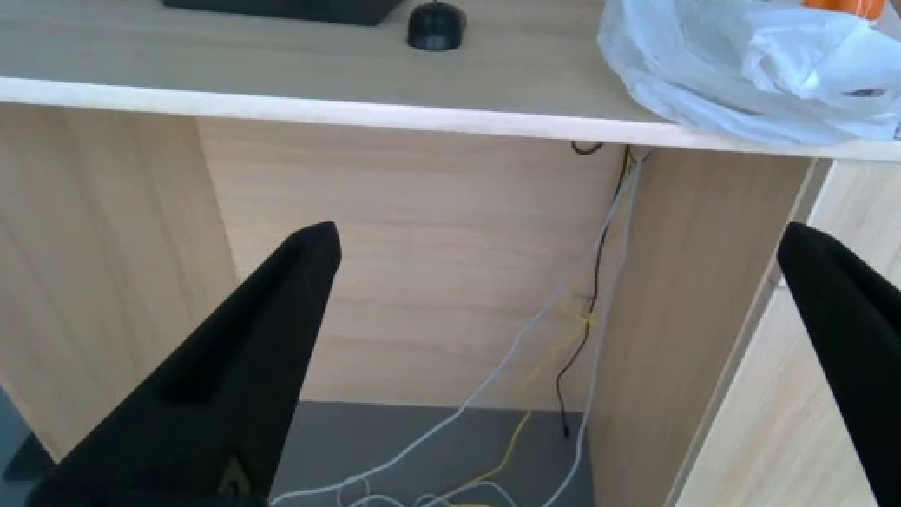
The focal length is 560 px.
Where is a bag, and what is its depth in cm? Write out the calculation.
Pixel: (762, 70)
Edge pixels: (738, 134), (796, 6)
Span in the image = √((796 − 738)² + (134 − 6)²) = 141 px
Physical span ≈ 8.8 cm
Distance = focal length × physical span / span in the image = 560 × 8.8 / 141 = 35.0 cm
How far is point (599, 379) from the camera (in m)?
1.084
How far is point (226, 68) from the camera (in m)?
0.424
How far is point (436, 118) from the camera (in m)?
0.405
